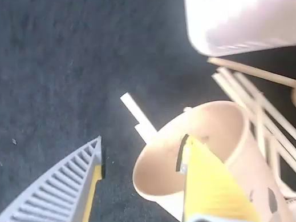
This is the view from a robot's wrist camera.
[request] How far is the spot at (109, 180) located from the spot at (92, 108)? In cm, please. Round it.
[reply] roughly 6cm
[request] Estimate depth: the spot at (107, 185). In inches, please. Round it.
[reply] roughly 8in
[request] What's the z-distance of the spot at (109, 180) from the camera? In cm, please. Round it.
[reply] roughly 21cm
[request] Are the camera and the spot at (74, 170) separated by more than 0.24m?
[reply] no
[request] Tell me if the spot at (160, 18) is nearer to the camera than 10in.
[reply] yes
